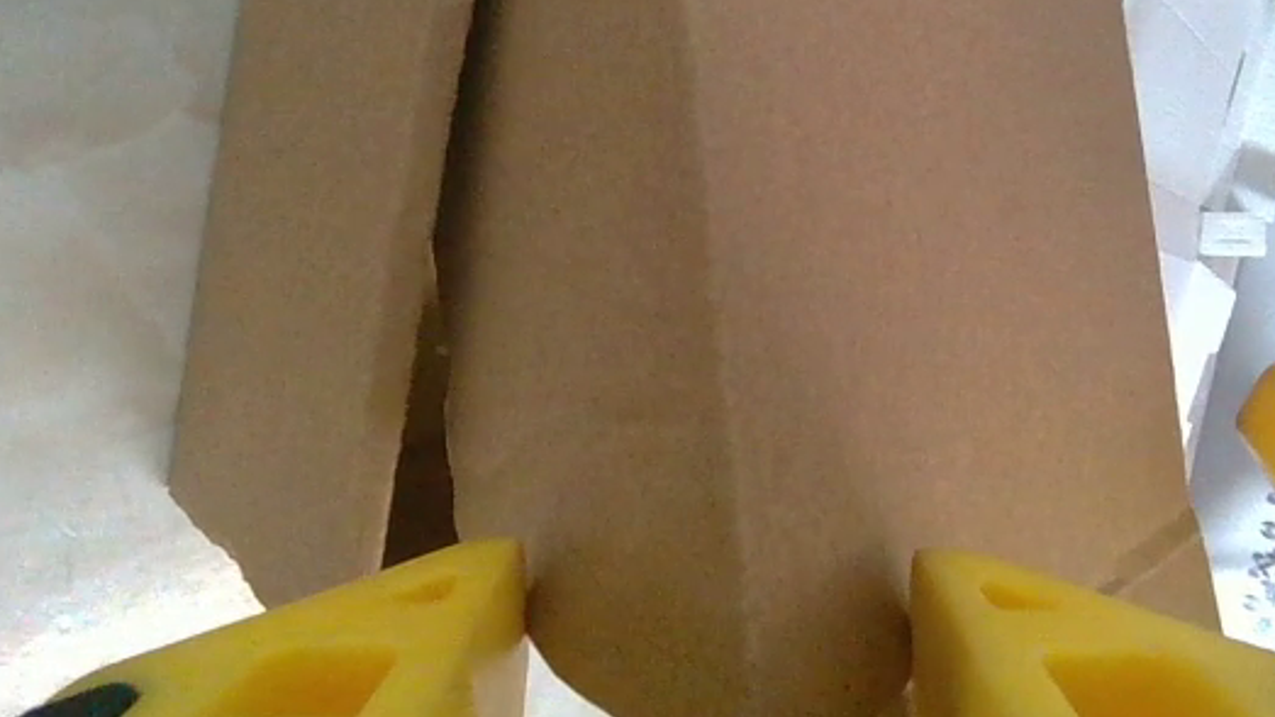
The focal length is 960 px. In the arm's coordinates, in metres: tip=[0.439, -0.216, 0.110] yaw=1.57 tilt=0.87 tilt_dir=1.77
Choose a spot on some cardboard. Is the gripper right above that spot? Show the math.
Cardboard: at (805, 313)
Spot straight below the gripper: (718, 592)
Offset right in the image: about 0.009 m
Offset up in the image: about 0.027 m
Image right, in the arm's axes = (cos(yaw), sin(yaw)) = (cos(1.57), sin(1.57)) = (0.001, 1.000)
Image up, in the arm's axes = (-sin(yaw), cos(yaw)) = (-1.000, 0.001)
Move = offset right * image right + offset up * image up = 0.009 * (0.001, 1.000) + 0.027 * (-1.000, 0.001) = (-0.027, 0.009) m
Goal = tip + move = (0.439, -0.216) + (-0.027, 0.009) = (0.412, -0.207) m
Length of the move = sqrt((-0.027)^2 + 0.009^2) = 0.028 m
Lined up (within 0.02 m)? 0.028 >= 0.02, so no
